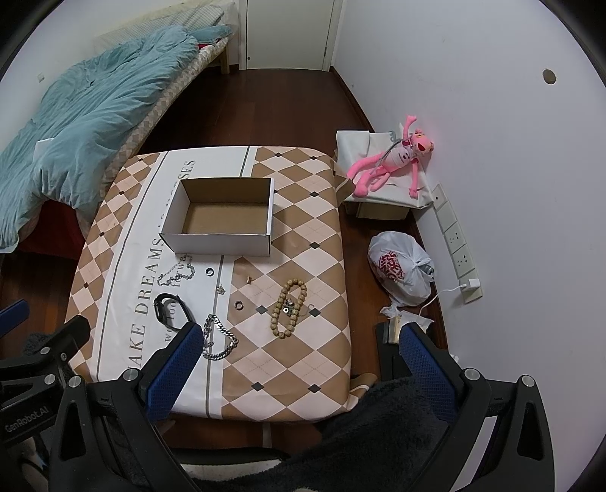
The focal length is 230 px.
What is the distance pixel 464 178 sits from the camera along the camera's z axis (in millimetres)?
603

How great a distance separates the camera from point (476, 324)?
1.875 feet

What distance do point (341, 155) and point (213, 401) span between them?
38.53 inches

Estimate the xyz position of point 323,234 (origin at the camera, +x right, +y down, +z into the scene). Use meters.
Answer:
(0.042, -0.043, 0.430)

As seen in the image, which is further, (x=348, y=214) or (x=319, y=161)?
(x=348, y=214)

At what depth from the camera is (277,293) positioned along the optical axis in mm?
374

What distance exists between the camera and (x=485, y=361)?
50.4cm

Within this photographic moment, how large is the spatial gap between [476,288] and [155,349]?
0.84 metres

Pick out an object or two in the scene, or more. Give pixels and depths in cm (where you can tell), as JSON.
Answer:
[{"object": "empty cardboard box", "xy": [223, 216], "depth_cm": 42.6}, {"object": "white plastic bag", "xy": [402, 271], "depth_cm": 71.4}, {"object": "thin silver chain", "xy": [175, 271]}, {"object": "black wristband", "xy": [171, 310], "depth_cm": 33.9}, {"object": "heavy silver chain", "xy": [219, 340]}, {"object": "wooden bead bracelet", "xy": [288, 307]}]

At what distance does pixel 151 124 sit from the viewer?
25.11 inches

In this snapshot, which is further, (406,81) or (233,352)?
(406,81)

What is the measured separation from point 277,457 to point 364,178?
86.3 cm

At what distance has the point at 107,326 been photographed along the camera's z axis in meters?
0.30

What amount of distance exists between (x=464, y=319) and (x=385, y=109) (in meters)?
1.11

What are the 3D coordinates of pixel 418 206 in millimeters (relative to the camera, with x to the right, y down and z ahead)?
(472, -207, 843)

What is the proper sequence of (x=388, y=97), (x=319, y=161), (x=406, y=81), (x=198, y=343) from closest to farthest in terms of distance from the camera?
(x=198, y=343), (x=319, y=161), (x=406, y=81), (x=388, y=97)

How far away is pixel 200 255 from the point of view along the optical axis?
1.277 ft

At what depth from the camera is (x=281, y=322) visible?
0.35 m
